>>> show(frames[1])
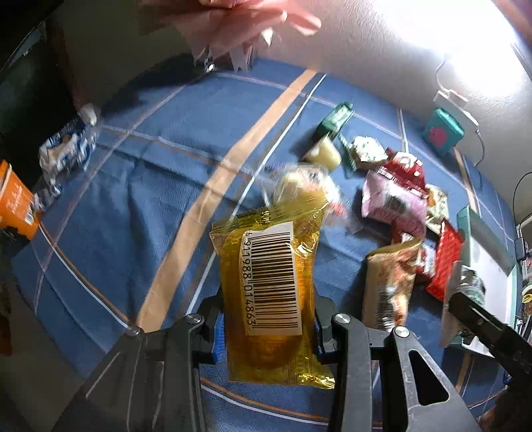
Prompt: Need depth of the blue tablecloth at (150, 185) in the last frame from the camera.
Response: 21.4 cm

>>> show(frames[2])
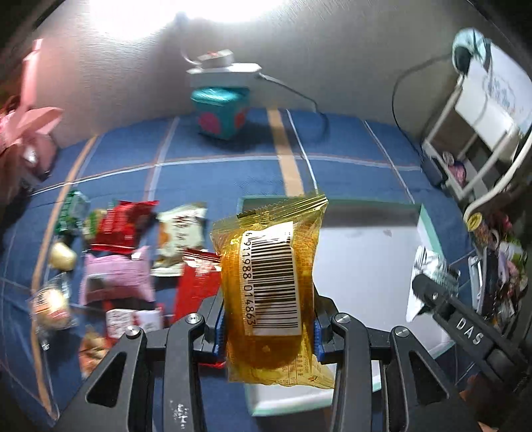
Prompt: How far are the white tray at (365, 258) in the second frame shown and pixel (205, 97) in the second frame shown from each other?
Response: 32.9 cm

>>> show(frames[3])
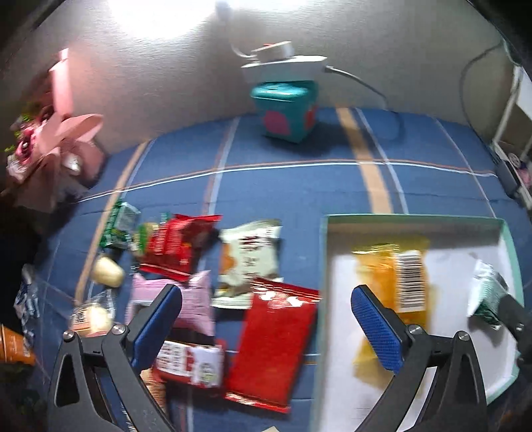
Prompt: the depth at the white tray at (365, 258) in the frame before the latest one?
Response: 24.1 cm

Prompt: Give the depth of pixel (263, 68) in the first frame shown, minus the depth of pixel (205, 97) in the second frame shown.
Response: 9.9 cm

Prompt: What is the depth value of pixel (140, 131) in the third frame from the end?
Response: 25.4 cm

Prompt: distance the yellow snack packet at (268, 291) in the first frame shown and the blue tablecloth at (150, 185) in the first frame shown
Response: 20.6 cm

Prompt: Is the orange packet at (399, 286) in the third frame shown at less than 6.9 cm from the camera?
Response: no

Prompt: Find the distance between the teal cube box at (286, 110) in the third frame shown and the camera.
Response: 23.9 cm

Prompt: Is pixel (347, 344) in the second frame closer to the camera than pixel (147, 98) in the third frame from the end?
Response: yes

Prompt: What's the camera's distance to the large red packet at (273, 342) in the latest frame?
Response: 15.3 cm

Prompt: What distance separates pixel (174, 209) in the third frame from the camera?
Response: 26.2 cm

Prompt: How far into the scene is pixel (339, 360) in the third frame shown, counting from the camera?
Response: 14.4 cm

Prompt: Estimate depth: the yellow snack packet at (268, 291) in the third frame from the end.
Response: 8.5 cm

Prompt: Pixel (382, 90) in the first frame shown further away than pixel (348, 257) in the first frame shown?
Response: yes

